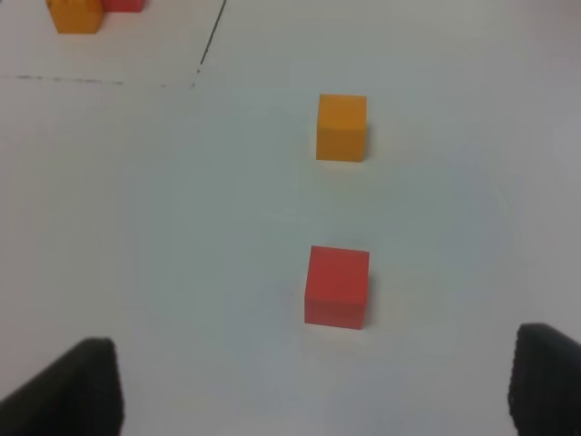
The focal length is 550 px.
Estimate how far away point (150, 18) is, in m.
0.55
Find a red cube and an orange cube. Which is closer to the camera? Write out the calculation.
Red cube: at (336, 292), depth ≈ 33.0 cm
Orange cube: at (341, 124), depth ≈ 41.0 cm
Depths: 33.0 < 41.0
Answer: red cube
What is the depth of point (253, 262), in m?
0.38
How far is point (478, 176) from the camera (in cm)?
42.7
